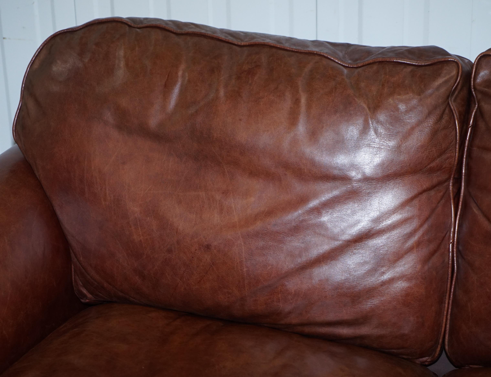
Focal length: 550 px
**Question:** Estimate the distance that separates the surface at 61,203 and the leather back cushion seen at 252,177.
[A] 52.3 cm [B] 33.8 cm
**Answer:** B

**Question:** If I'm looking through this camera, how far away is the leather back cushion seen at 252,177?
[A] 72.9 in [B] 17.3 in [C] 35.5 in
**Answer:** C

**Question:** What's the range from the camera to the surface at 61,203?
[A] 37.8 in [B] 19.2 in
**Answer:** A

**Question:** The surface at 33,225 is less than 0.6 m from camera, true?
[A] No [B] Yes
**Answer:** A

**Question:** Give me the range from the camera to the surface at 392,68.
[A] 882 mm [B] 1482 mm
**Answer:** A

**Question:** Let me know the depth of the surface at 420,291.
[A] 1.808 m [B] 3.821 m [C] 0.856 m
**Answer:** C

